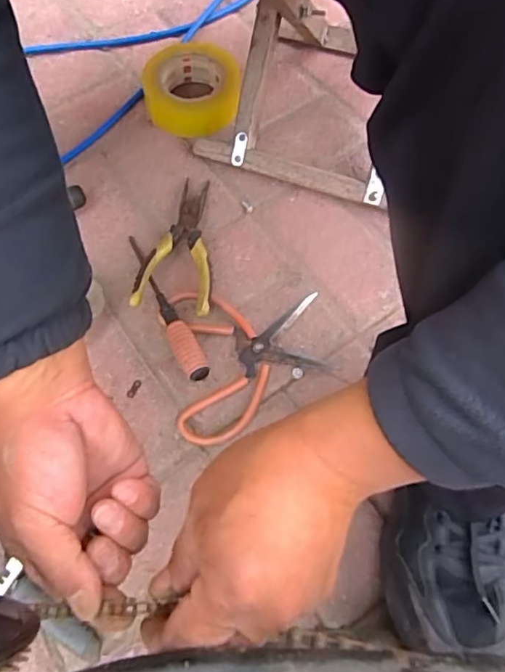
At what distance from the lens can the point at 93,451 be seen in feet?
1.087

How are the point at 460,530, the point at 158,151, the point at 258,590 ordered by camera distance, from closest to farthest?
the point at 258,590, the point at 460,530, the point at 158,151

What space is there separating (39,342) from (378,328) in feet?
1.326

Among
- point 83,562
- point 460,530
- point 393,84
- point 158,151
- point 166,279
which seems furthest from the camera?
point 158,151

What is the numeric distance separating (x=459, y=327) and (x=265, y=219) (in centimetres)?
46.1

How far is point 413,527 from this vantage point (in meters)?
0.465

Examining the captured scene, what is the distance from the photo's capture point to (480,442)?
23.4 centimetres

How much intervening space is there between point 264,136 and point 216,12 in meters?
0.252

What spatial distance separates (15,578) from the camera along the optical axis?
0.503 metres

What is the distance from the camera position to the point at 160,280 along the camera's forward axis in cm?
63.8

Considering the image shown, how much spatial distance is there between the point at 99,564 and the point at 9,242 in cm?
18.1

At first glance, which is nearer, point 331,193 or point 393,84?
point 393,84

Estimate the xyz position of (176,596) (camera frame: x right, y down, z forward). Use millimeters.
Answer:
(-41, 134, 309)

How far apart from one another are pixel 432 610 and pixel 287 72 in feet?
2.164

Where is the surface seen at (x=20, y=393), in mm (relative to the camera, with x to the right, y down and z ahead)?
(-129, 31, 310)

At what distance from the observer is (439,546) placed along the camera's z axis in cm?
45.4

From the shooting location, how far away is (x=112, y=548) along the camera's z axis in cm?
32.5

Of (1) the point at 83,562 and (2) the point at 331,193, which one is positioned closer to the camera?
(1) the point at 83,562

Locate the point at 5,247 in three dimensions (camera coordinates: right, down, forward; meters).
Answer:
(-0.130, -0.047, 0.284)

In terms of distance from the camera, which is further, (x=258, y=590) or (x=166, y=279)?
(x=166, y=279)

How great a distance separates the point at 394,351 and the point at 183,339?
337 millimetres

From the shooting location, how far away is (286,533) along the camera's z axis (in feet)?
0.910

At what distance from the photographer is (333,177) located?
0.659 m
